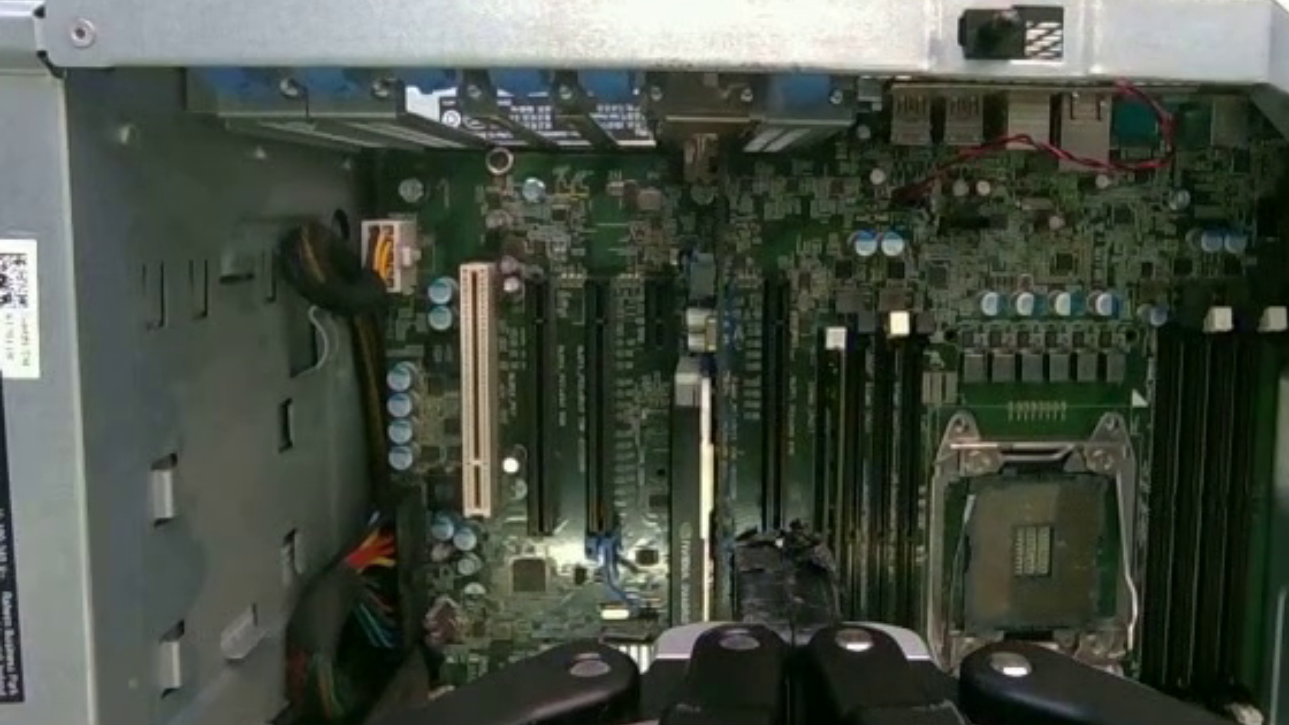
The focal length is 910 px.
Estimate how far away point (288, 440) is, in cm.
25.7
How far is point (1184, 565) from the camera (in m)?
0.333
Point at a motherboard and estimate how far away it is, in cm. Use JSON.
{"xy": [882, 337], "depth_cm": 31.9}
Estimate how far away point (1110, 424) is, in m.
0.329
